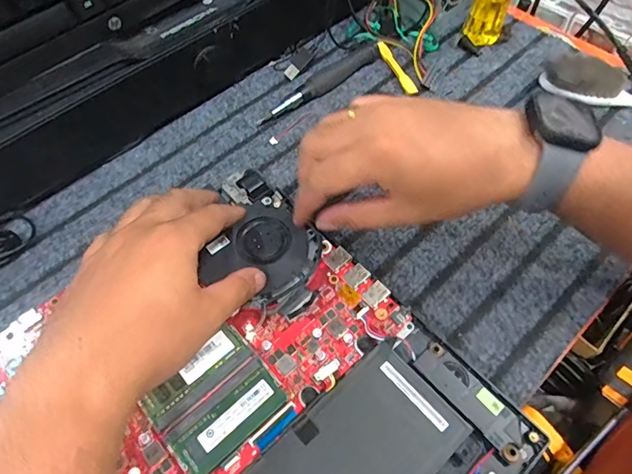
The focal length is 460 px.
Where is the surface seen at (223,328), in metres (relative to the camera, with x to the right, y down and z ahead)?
(-0.061, 0.061, 0.303)

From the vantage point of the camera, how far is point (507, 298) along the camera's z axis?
33.1 centimetres

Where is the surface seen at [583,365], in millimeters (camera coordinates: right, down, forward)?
(250, 120, 426)

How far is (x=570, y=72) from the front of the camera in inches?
16.26

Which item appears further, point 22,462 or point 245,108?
point 245,108

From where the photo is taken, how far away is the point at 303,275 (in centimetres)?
32.9

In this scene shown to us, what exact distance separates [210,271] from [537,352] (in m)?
0.23

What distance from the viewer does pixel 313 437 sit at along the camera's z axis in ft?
0.87

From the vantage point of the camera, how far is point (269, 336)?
0.30 m

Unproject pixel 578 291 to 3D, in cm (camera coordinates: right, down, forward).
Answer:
(19.0, 3.9, 33.1)

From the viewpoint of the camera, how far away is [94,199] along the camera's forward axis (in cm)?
39.2

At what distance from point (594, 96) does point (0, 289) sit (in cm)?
52.6

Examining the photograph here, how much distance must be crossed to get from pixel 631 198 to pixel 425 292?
141mm

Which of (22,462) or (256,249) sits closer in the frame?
(22,462)

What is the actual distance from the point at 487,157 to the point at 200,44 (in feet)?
0.87

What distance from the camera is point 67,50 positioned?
34.3 cm

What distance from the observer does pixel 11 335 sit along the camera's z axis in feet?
1.03

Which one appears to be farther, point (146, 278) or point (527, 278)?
point (527, 278)

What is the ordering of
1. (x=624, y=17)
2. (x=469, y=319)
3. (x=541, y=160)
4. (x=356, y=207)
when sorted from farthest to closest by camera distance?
1. (x=624, y=17)
2. (x=469, y=319)
3. (x=356, y=207)
4. (x=541, y=160)

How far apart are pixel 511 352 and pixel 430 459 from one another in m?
0.10

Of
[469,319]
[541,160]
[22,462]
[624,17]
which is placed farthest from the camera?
[624,17]

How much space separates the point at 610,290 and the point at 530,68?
238 millimetres

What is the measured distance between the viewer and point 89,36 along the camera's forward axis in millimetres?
347
